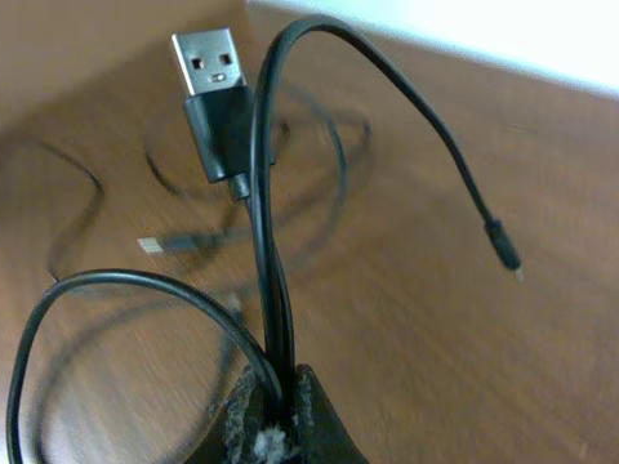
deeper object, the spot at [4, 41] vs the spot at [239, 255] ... The spot at [4, 41].
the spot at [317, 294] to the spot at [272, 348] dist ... 15.9 centimeters.
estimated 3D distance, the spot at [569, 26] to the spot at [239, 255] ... 28.6 centimeters.
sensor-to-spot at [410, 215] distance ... 28.0 centimeters.
